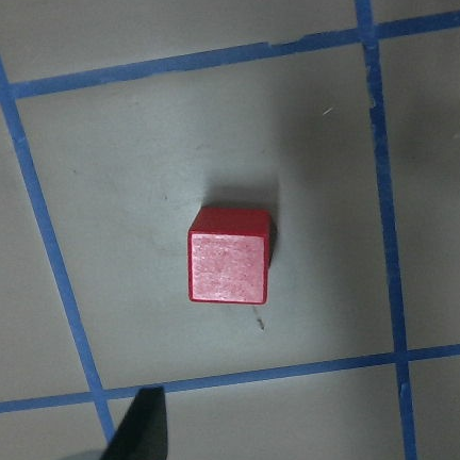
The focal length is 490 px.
### In tool terms, how much left/right and up/down until the tool tip points at the red block at (227, 237)?
Jog 4.2 cm to the left and 3.0 cm up.

### How far ahead of the fingertips is the red block at (227, 237), measured along the gripper's pointing direction?
That'd be 14.1 cm.

